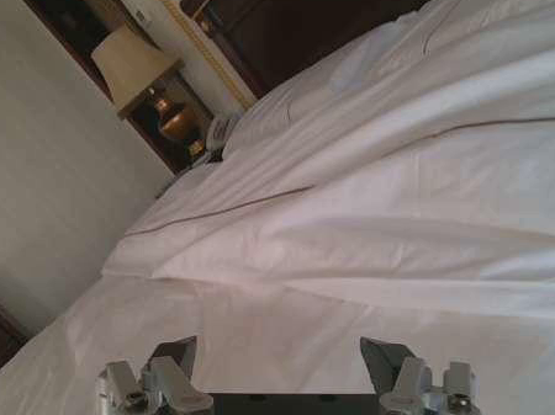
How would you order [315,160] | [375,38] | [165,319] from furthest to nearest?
1. [375,38]
2. [165,319]
3. [315,160]

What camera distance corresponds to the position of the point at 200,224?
89.2 centimetres

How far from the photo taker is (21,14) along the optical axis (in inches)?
134.42

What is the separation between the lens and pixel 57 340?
125.2 cm

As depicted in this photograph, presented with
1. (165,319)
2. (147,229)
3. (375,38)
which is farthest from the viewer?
(375,38)

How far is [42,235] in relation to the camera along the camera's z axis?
3349 millimetres

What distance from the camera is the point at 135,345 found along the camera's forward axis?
0.81 meters

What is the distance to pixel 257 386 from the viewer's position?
48.6cm

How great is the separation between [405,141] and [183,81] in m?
2.32

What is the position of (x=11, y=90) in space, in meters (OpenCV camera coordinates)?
(-1.855, -0.819, 3.339)

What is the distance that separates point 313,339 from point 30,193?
3.35m

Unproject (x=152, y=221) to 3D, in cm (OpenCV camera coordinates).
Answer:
(-33.3, 3.7, 127.3)

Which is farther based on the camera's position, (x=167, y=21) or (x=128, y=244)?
(x=167, y=21)

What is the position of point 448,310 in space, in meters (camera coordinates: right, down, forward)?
(0.143, 0.087, 0.406)

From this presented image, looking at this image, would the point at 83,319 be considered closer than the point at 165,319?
No

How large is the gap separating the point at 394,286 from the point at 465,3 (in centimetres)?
77.0

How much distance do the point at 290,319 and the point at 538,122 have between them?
32.9 centimetres

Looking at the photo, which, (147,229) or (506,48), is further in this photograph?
(147,229)

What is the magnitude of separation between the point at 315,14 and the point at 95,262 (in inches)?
101.22

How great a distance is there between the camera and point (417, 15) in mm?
1246

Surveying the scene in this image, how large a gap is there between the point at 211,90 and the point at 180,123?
244 millimetres

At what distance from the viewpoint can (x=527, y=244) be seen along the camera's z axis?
36.7cm

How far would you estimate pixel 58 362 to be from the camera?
1.06 metres
